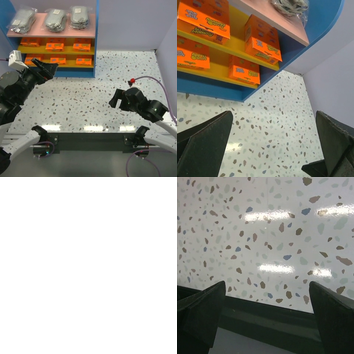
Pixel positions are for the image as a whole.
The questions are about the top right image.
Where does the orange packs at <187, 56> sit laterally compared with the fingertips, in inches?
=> Left 9.5in
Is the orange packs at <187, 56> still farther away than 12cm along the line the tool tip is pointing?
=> Yes
